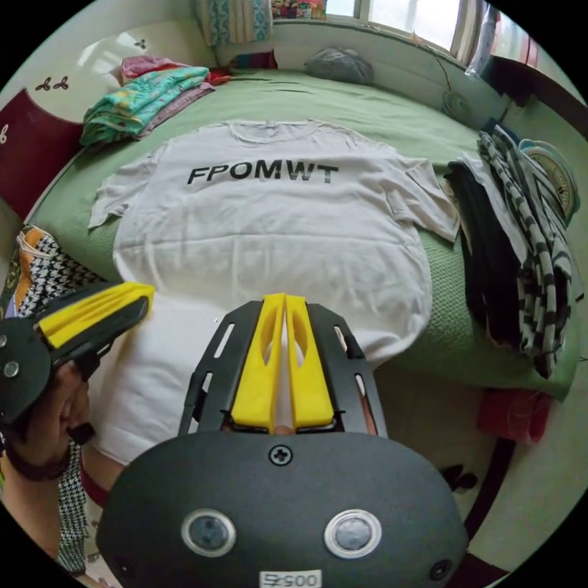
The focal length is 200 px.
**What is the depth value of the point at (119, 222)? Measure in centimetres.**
26.0 cm

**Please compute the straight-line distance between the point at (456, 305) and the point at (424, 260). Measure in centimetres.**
7.4 cm

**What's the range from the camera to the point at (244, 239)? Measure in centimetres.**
24.5 cm

